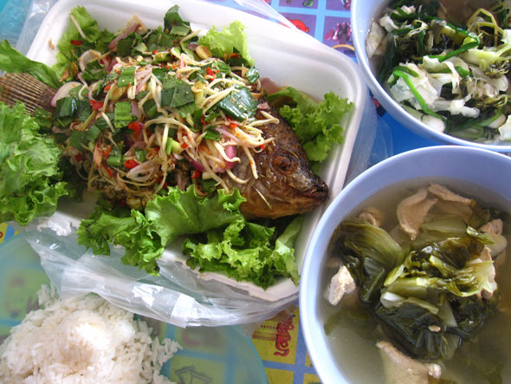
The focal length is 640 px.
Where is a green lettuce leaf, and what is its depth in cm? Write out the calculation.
Location: (157, 224)
Endpoints: (79, 243), (243, 199)
Size in the image = sqrt((243 - 79)^2 + (243 - 199)^2) = 170 px
True size ≈ 12.5 cm
Distance from the camera = focal length * true size / size in the image = 640 * 12.5 / 170 = 47.1 cm
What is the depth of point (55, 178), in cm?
50.5
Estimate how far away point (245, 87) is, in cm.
49.6
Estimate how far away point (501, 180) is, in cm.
43.2
